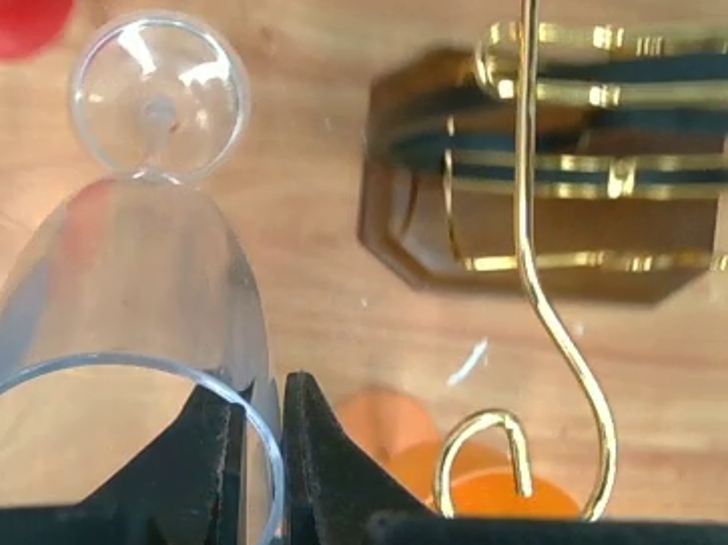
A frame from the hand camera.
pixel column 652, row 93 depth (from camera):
21 cm
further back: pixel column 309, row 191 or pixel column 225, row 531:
pixel column 309, row 191
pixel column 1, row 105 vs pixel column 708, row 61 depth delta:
19 cm
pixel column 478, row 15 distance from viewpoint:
46 cm
